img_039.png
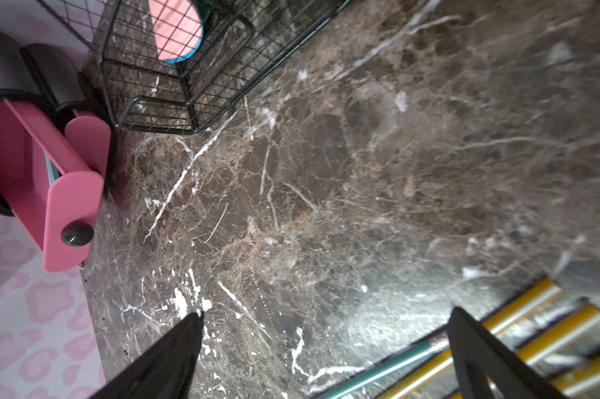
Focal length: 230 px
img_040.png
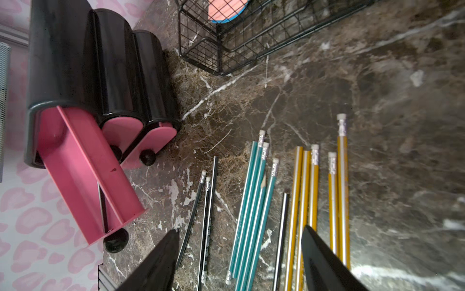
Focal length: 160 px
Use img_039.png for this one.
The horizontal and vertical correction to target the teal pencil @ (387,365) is 4.7cm right and 8.2cm down.
